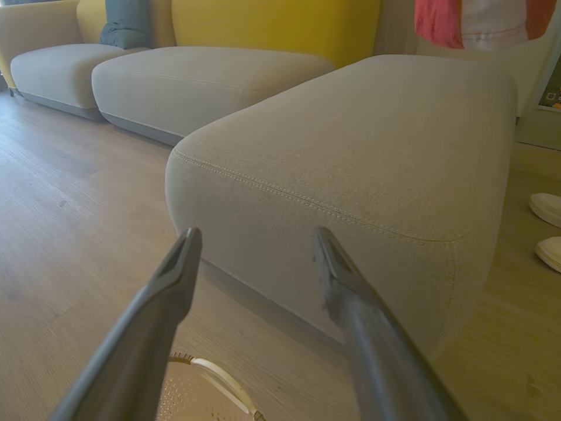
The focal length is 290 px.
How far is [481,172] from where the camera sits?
1.398 ft

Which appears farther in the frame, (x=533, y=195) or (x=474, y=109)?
(x=533, y=195)

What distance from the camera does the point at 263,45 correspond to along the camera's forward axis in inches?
50.83

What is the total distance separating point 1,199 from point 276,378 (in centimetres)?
117.3

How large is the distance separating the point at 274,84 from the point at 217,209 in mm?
601

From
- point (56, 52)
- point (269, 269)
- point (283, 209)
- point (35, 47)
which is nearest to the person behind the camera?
point (283, 209)

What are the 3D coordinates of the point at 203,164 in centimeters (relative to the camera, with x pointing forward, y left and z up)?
(49.9, 13.6, 8.2)

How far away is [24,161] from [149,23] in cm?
96.3

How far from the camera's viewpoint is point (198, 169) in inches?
19.77

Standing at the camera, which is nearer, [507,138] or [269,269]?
[269,269]

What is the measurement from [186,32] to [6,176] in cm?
112.2

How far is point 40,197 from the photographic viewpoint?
989 millimetres

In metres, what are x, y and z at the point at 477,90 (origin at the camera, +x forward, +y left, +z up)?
(0.691, -0.472, 0.288)

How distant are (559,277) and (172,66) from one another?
1378 millimetres

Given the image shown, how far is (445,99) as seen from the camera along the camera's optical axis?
62.3 centimetres

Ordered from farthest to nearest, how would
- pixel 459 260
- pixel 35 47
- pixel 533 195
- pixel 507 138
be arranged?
pixel 35 47 > pixel 533 195 > pixel 507 138 > pixel 459 260

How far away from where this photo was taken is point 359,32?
115.8cm

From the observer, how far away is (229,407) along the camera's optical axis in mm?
402

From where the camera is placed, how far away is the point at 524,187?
102.6cm

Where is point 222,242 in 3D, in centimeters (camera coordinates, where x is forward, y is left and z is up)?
(53.5, 10.8, -6.1)

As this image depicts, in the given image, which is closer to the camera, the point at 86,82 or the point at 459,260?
the point at 459,260

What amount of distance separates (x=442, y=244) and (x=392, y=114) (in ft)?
0.992

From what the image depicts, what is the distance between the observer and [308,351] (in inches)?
22.78
